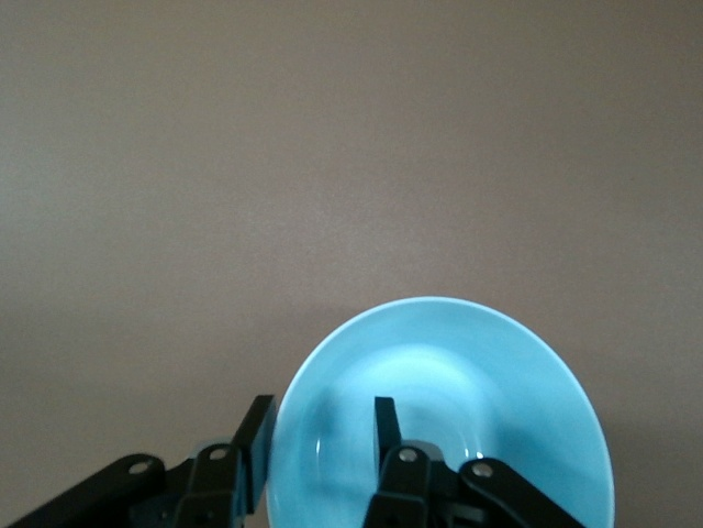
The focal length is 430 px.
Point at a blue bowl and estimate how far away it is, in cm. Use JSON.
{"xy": [479, 387], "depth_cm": 19.5}
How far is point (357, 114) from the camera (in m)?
0.241
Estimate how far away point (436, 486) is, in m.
0.109
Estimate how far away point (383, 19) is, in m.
0.247
